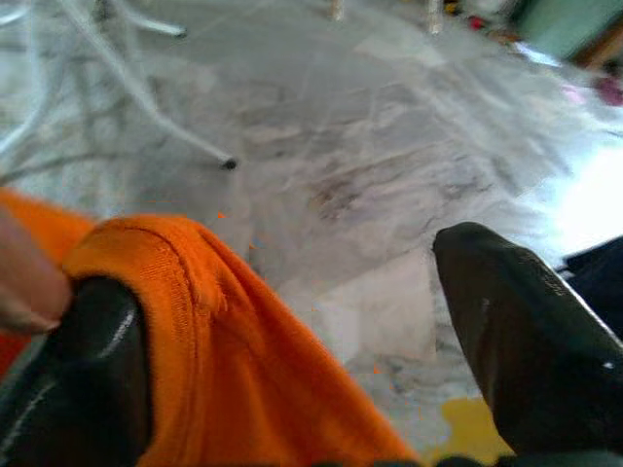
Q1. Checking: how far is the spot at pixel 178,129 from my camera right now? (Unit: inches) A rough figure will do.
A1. 38 in

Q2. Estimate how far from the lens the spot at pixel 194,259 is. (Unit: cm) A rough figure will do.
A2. 9 cm

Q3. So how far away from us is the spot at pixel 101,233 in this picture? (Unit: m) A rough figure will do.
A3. 0.08 m

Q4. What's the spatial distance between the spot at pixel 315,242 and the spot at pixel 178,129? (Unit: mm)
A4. 445 mm

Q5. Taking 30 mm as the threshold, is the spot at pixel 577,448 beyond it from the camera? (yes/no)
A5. Yes

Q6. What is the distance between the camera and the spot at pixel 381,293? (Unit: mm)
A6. 1040 mm

